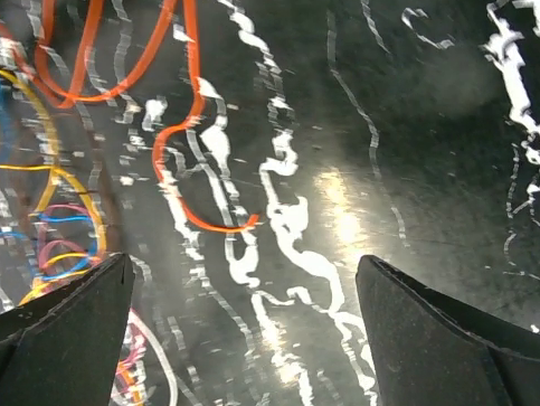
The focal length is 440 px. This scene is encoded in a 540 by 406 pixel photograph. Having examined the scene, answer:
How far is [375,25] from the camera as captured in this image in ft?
0.635

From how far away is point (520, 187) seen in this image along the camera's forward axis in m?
0.182

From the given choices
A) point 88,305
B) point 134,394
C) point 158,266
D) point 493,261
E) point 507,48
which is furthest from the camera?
point 134,394

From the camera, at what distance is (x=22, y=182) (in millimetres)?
348

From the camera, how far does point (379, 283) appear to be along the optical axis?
126 millimetres

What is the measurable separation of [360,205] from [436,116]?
0.174 feet

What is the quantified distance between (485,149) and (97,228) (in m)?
0.255

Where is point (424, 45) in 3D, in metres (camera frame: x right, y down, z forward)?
(0.064, -0.066, 0.186)

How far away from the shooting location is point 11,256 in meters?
0.382

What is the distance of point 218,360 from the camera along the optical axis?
28.7 centimetres

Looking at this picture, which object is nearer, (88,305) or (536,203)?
(88,305)

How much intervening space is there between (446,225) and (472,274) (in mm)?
25

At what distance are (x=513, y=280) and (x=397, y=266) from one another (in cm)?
4.9

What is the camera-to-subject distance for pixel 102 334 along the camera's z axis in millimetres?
114

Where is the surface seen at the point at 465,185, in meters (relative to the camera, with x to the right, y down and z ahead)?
(0.084, -0.008, 0.191)

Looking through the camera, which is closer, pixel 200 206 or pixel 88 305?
pixel 88 305

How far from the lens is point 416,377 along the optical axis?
0.323ft
